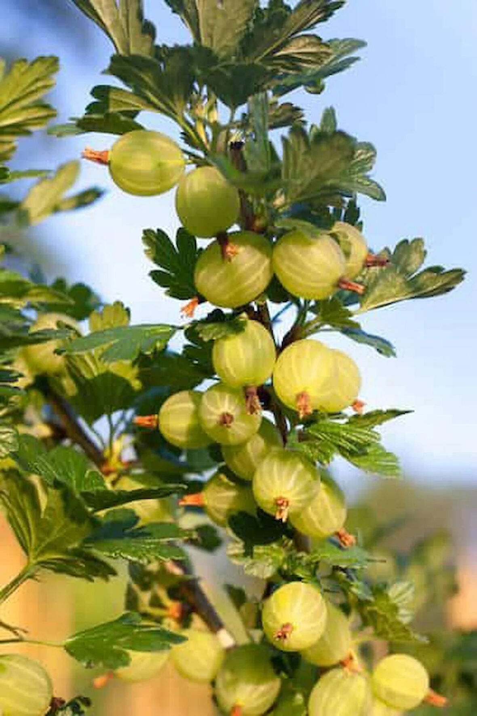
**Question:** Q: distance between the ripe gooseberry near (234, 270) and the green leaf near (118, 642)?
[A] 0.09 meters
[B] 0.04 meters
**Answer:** [A] 0.09 meters

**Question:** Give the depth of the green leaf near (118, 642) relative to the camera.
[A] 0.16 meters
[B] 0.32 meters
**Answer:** [B] 0.32 meters

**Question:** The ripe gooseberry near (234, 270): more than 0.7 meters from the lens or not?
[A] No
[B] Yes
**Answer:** [A] No

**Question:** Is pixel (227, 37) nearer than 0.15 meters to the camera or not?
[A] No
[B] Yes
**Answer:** [A] No

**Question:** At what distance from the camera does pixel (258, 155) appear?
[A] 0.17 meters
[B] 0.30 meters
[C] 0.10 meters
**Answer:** [B] 0.30 meters

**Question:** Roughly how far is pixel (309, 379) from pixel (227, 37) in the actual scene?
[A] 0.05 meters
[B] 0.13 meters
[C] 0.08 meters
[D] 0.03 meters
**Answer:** [C] 0.08 meters

